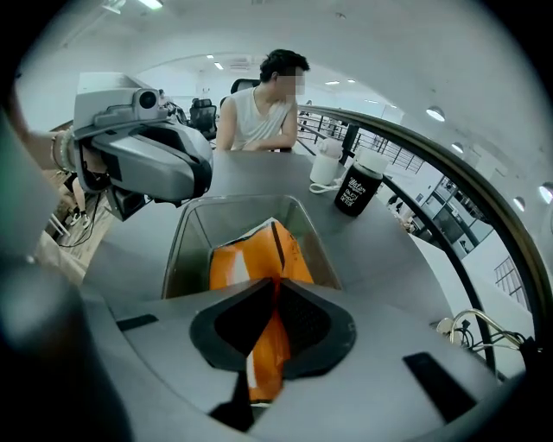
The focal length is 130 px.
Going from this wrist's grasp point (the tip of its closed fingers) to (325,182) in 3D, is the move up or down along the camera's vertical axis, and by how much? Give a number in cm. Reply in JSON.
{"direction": "up", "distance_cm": 16.6}

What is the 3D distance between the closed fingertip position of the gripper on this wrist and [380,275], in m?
0.232

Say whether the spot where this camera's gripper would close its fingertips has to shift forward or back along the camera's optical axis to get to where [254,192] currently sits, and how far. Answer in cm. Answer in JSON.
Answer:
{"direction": "forward", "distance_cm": 21.6}

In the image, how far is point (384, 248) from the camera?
25.1 cm

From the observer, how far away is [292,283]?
0.098 metres

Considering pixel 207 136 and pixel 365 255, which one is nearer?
pixel 365 255

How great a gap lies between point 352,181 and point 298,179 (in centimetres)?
17.3

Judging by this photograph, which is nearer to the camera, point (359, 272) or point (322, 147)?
point (359, 272)

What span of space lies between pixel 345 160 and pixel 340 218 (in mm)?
646

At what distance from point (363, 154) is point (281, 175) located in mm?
243

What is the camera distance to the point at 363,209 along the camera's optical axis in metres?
0.296

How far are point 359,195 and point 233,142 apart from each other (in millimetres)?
660

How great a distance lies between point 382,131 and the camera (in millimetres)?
425

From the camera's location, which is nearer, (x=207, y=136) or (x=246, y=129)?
(x=246, y=129)

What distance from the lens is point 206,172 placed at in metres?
0.071

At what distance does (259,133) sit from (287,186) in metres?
0.479

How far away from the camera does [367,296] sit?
17.4 cm

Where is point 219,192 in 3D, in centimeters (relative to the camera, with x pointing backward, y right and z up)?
(-30.9, -14.9, 6.8)

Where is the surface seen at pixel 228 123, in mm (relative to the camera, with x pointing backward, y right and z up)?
(-544, -249, 479)

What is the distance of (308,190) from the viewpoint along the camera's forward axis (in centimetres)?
36.5

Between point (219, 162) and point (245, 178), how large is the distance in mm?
156

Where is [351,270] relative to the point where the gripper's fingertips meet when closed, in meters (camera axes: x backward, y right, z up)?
(-0.100, 0.136, -0.039)

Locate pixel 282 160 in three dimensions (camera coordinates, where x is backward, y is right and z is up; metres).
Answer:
(-0.501, 0.018, 0.237)

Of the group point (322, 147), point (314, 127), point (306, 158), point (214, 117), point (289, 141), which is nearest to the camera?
point (322, 147)

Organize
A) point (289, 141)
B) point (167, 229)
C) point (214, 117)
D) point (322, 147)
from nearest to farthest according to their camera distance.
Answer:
point (167, 229), point (322, 147), point (289, 141), point (214, 117)

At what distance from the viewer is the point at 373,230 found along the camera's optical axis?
0.946ft

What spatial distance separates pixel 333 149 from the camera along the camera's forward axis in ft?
1.041
